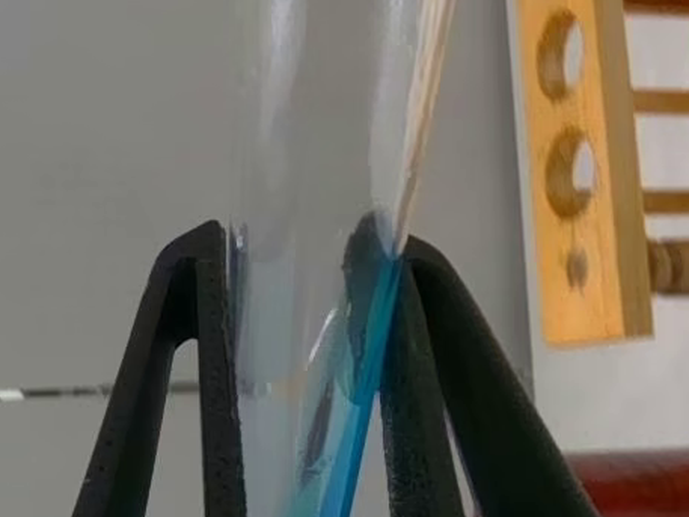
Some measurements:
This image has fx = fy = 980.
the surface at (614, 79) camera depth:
0.237 m
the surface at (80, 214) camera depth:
0.422 m
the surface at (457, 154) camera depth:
0.475 m
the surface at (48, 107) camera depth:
0.425 m
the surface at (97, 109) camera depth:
0.430 m
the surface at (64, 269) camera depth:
0.418 m
